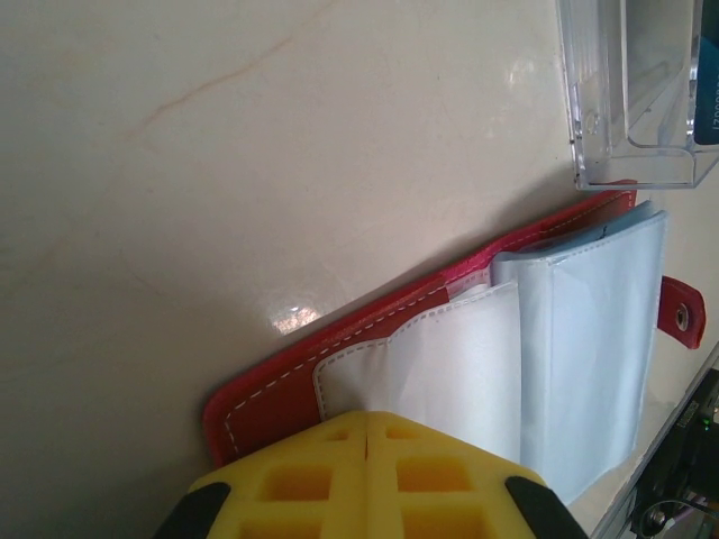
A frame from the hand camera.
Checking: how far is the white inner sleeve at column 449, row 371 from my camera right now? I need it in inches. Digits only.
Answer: 4.0
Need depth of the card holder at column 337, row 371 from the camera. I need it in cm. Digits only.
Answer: 8.3
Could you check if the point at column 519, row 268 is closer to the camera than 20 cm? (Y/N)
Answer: Y.
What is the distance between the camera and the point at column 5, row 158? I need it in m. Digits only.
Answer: 0.048
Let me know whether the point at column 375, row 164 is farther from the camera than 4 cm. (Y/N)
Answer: Y.
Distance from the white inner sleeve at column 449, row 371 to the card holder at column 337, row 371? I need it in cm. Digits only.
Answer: 3.1
